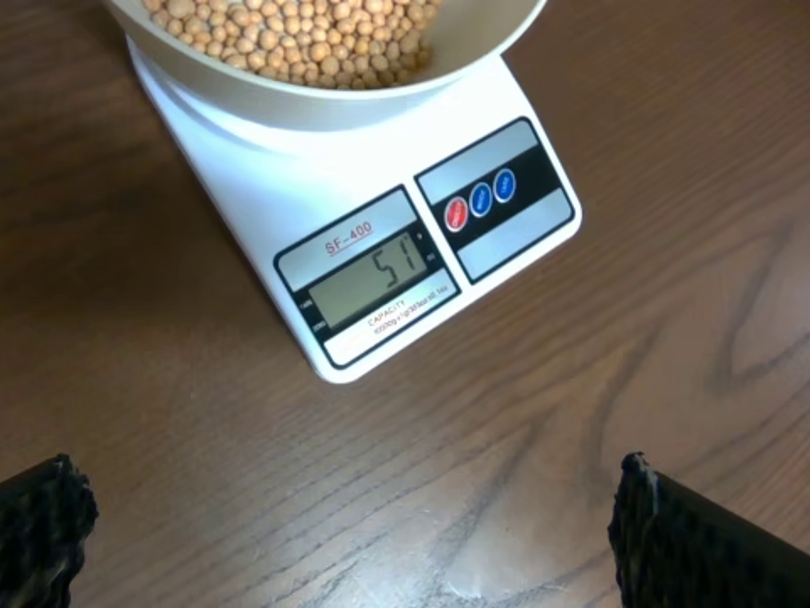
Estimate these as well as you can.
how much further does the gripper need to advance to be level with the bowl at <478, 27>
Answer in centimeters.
13.9 cm
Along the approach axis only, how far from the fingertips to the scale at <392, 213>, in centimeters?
16.1 cm
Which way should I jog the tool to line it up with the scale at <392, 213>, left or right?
Right
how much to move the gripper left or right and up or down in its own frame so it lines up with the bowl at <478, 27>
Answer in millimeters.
43 mm to the right, 75 mm up
